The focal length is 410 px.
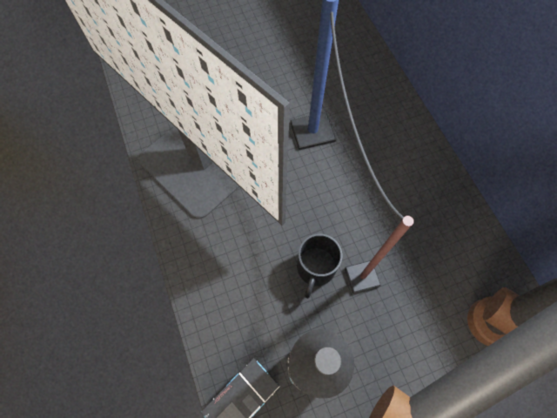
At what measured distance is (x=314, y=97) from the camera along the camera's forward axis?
2.735 ft

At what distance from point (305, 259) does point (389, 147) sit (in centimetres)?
33.3

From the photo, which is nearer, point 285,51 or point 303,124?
point 303,124

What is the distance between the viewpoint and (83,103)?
2.04 metres

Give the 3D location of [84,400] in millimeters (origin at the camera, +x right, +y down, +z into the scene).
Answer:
(-719, 709, 1539)

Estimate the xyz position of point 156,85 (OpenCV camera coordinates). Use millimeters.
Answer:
(-205, -206, 694)

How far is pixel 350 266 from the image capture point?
0.83 meters

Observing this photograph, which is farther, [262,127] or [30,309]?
[30,309]

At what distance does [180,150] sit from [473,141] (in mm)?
637

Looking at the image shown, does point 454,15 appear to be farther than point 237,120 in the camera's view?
Yes

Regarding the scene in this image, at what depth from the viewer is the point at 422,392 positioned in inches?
19.87

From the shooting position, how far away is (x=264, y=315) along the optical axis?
2.665 ft

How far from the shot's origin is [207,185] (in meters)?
0.91

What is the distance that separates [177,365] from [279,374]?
0.95 m

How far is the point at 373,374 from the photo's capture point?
77.2 cm

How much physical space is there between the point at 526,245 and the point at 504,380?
46.6 cm

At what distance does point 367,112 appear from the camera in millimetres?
990
